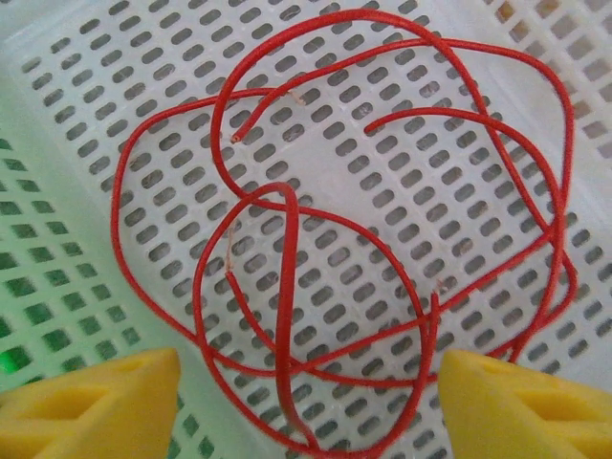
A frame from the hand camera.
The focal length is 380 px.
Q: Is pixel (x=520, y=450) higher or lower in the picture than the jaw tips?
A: Lower.
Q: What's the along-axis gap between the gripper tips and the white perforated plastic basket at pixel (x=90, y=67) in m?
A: 0.114 metres.
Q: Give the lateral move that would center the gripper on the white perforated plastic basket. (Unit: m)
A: 0.100 metres to the left.
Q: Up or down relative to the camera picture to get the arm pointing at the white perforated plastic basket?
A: Up.
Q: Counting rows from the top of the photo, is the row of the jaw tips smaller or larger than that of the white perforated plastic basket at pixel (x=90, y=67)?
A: Larger.
